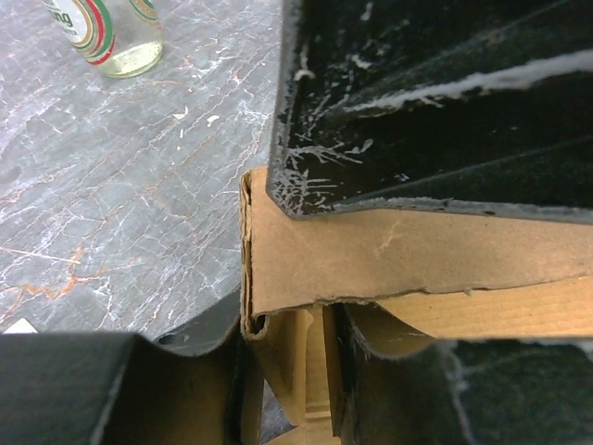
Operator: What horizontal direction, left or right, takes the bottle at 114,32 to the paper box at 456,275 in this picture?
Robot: Right.
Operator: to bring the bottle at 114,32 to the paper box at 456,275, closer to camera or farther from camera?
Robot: Closer.
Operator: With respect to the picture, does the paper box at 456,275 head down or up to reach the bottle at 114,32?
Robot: Up.
